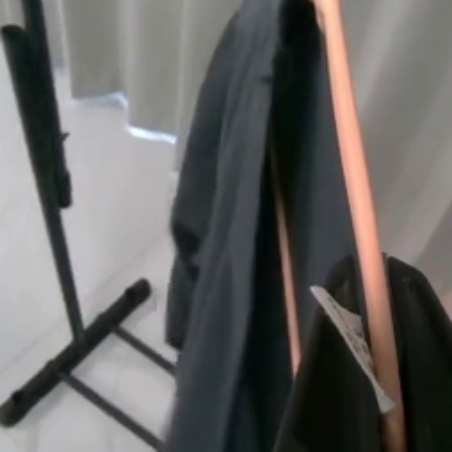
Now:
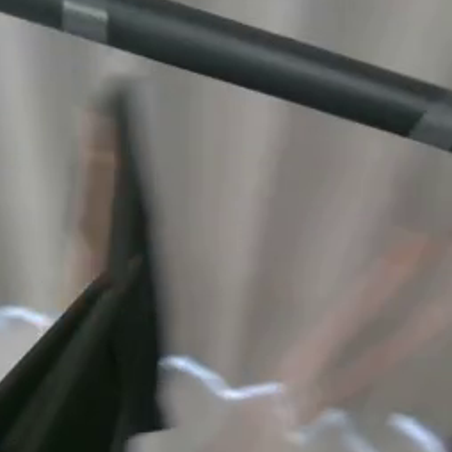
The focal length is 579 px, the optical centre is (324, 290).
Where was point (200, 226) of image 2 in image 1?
[427, 134]
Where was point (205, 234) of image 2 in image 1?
[429, 143]
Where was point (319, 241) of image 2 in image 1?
out of view
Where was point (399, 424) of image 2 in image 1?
out of view
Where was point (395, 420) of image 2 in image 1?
out of view
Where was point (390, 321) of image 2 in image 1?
out of view
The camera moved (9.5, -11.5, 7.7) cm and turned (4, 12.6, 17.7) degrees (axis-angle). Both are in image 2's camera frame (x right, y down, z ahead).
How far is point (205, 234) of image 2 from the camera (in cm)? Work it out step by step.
In image 1: (429, 143)
Lens distortion: small
Corrected for the turn = (429, 143) rotated by (-4, -12.6, -17.7) degrees = (260, 181)
Parallax in x = 260 - 205 = 55 px
Pixels from centre = 260 - 324 = -64 px
Depth = (focal length * move right - pixels from centre * move ahead) / parallax = (579 * 9.5 - (-64) * 7.7) / 55 = (5500.5 - (-492.8)) / 55 = 5993.3 / 55 = 109.0 cm
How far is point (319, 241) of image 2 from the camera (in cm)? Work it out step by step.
In image 1: out of view, so can't triangulate
Depth by eye: about 101.8 cm
